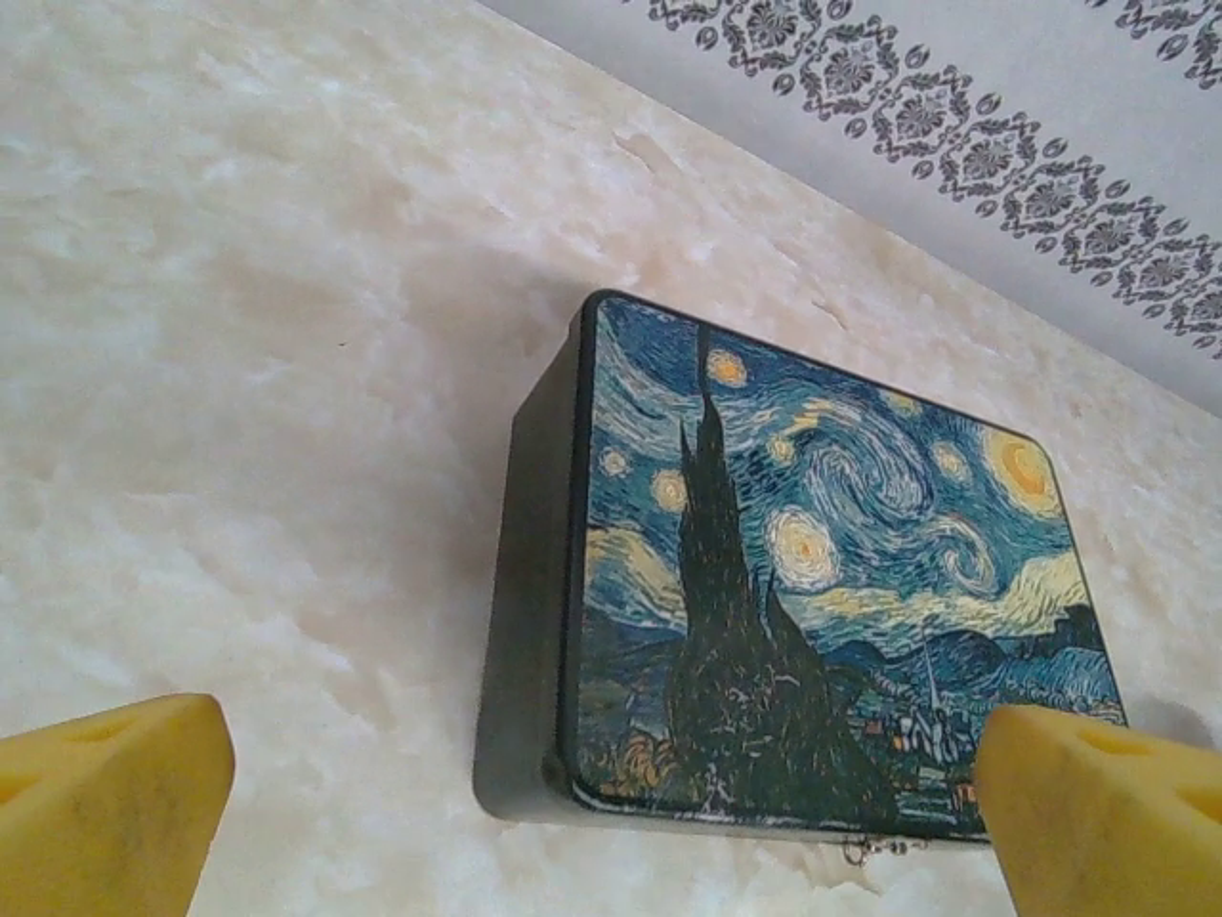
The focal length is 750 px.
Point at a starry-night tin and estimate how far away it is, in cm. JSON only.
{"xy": [783, 574], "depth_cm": 25.5}
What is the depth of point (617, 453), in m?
0.248
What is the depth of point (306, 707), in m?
0.253
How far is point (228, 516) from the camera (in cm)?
27.0
